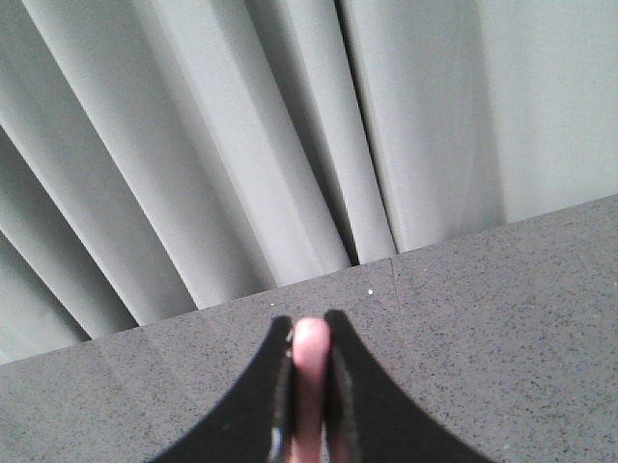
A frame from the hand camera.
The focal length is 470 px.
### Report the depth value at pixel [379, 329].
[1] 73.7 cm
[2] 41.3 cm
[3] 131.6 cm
[2] 41.3 cm

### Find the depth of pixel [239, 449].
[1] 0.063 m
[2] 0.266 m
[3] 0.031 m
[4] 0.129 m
[1] 0.063 m

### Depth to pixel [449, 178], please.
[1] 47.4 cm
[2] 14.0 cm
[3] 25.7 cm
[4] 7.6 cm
[1] 47.4 cm

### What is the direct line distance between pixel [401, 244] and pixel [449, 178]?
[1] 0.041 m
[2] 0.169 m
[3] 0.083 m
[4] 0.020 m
[3] 0.083 m

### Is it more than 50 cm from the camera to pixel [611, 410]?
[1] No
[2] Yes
[1] No

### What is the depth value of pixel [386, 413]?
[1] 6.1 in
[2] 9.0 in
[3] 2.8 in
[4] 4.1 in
[3] 2.8 in

